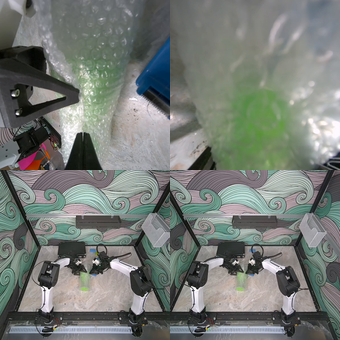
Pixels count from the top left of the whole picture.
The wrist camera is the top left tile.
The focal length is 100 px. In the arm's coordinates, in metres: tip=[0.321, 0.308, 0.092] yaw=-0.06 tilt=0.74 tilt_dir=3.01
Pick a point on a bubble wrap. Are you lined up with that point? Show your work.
Bubble wrap: at (97, 36)
Spot straight below the gripper: (101, 118)
Offset right in the image ≈ -0.005 m
Offset up in the image ≈ 0.086 m
Image right, in the arm's axes = (cos(yaw), sin(yaw)) = (cos(-0.06), sin(-0.06)) = (0.998, -0.060)
Image up, in the arm's axes = (-sin(yaw), cos(yaw)) = (0.060, 0.998)
Move = offset right * image right + offset up * image up = -0.005 * (0.998, -0.060) + 0.086 * (0.060, 0.998) = (0.000, 0.086) m
Target = tip + move = (0.321, 0.308) + (0.000, 0.086) = (0.321, 0.394) m
Distance to move = sqrt(0.000^2 + 0.086^2) = 0.086 m
Lined up (within 0.02 m)? 0.086 >= 0.02, so no
